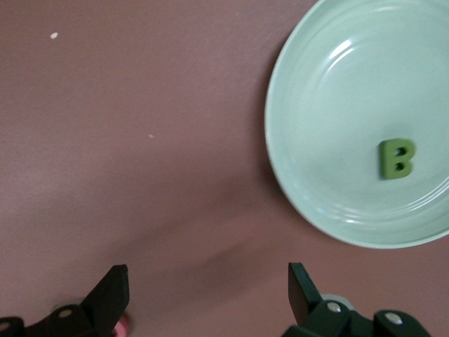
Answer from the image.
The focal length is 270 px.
### With 79 mm more along my pointing direction, would I still be short of the mint green plate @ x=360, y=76? Answer yes or no.
No

### distance left right from fingers to the mint green plate? No need to be exact. Tell me briefly.
About 114 mm right.

